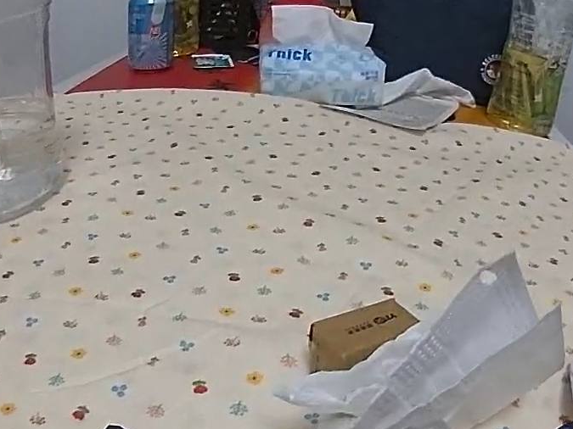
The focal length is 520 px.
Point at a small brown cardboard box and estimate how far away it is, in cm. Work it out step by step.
Pixel: (343, 340)
Edges: (310, 351), (415, 318)
Apparent size = √((415 - 310)² + (351 - 318)²) = 110 px
True size ≈ 5.0 cm
Depth = focal length × true size / apparent size = 520 × 5.0 / 110 = 23.6 cm
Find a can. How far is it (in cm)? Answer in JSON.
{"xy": [150, 7], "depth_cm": 58.0}
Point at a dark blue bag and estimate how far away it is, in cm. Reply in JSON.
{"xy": [433, 14], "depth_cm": 59.7}
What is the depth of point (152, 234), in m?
0.321
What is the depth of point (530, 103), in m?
0.580
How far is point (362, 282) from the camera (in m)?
0.307
